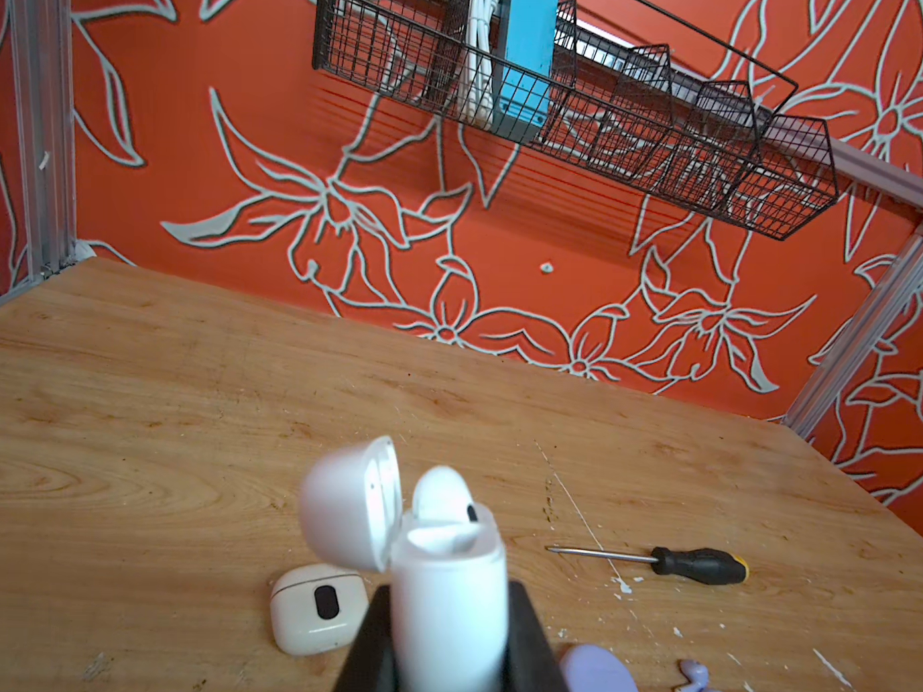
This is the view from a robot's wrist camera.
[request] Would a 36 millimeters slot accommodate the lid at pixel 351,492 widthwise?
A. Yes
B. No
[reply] A.
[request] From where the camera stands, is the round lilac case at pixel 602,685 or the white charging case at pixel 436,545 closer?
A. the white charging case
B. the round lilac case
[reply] A.
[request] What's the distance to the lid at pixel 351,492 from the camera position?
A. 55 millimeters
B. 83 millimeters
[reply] B.
